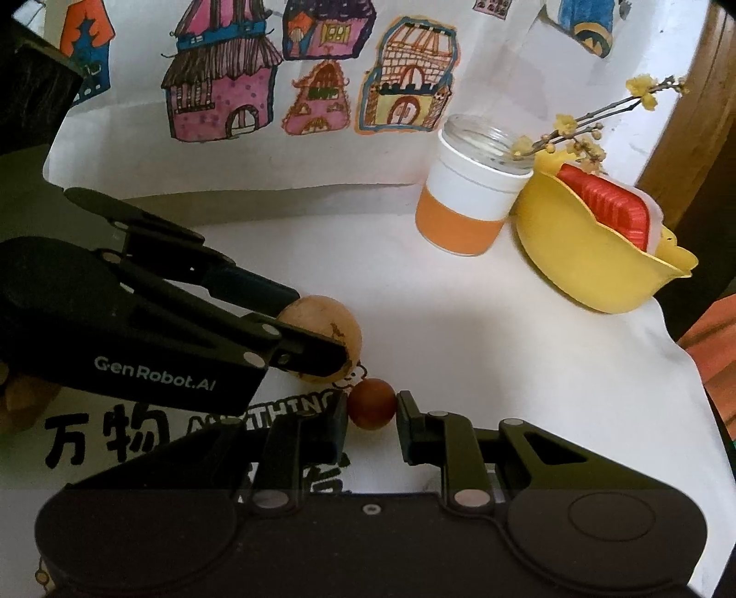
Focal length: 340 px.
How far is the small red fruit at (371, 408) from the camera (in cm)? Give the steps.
Real size ≈ 2.3 cm
Opposite edges: (371, 378), (371, 430)
Apparent size = 430 - 378 = 52 px
Distance = focal length * real size / apparent size = 340 * 2.3 / 52 = 15.0 cm
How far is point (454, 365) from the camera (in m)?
0.217
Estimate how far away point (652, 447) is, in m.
0.198
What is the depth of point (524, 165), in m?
0.229
